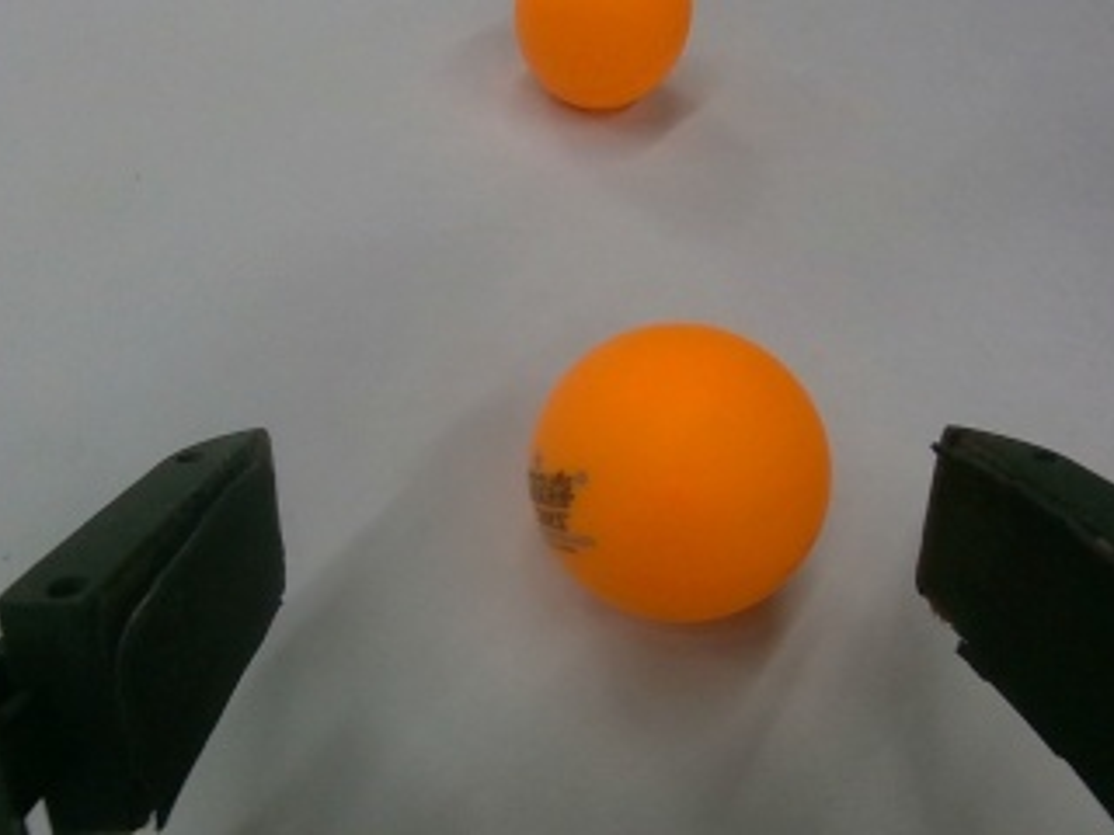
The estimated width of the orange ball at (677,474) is 1.4 inches.
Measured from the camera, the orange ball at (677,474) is 3.4 inches away.
